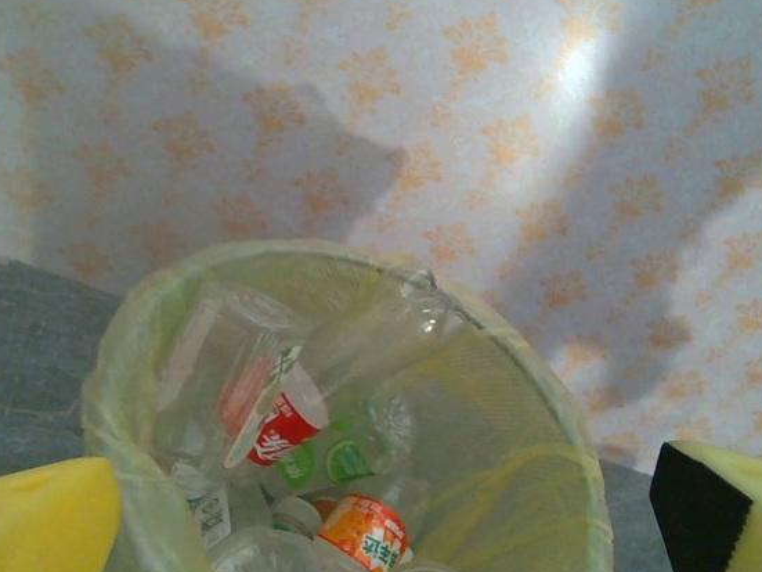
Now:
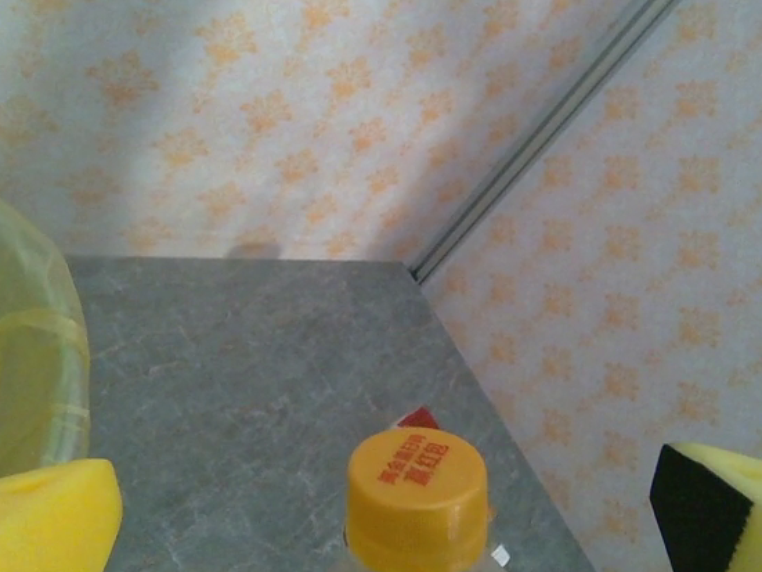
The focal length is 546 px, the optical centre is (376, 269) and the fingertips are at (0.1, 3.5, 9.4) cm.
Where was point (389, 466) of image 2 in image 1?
out of view
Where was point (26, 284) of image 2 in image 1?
[561, 426]
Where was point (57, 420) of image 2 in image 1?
[593, 530]
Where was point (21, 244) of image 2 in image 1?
[558, 397]
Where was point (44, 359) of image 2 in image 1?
[566, 483]
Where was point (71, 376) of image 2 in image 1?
[597, 501]
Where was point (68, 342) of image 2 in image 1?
[593, 476]
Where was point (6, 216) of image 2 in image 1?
[549, 376]
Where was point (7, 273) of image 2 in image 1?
[546, 416]
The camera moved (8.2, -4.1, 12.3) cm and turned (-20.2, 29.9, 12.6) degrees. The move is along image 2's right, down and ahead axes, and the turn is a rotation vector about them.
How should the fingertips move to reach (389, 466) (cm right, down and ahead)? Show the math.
Same point in image 1: out of view, so can't triangulate
Depth by eye ≈ 9.6 cm
Right of the camera = (x − centre x) × depth ÷ focal length = (389 − 376) × 9.6 ÷ 546 = 0.2 cm
Down from the camera = (y − centre y) × depth ÷ focal length = (466 − 269) × 9.6 ÷ 546 = 3.5 cm
From the fingertips = (right, down, depth) − fingertips = (0.2, 3.5, 9.6) − (0.1, 3.5, 9.4) = (0.1, 0.0, 0.2) cm
Between the fingers? yes
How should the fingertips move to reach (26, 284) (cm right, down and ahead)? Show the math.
Same point in image 1: (561, 426)
Lens distortion: small
Without the rotation = (561, 426) rotated by (20.2, -29.9, -12.6) degrees = (273, 214)
Disparity in x = 273 − 26 = 247 px
Pixels from centre = 273 − 376 = -103 px
Depth = (focal length × move right − pixels from centre × move ahead) ÷ disparity = (546 × 8.2 − (-103) × 12.3) ÷ 247 = (4477.2 − (-1266.9)) ÷ 247 = 5744.1 ÷ 247 = 23.3 cm
Right of the camera ≈ -15.1 cm
Down from the camera ≈ 0.6 cm
From the fingertips = (right, down, depth) − fingertips = (-15.1, 0.6, 23.3) − (0.1, 3.5, 9.4) = (-15.2, -2.9, 13.9) cm
Between the fingers? no
